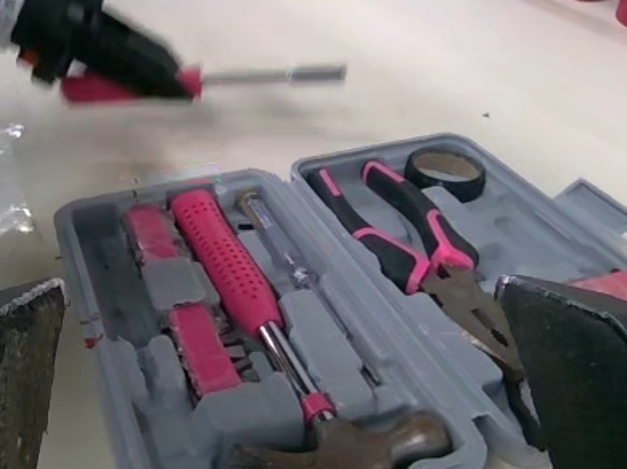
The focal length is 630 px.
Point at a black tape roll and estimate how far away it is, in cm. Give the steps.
Position in the image: (444, 167)
Edge pixels: (408, 158), (484, 185)
Size in the image = sqrt((484 - 408)^2 + (185 - 158)^2) = 81 px
Physical size: about 4.3 cm
Depth = focal length * physical size / size in the image = 630 * 4.3 / 81 = 33.4 cm
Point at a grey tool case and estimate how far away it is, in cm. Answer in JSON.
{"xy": [385, 352], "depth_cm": 24.4}
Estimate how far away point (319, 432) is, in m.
0.215
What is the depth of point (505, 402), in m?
0.232
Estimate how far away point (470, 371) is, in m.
0.237
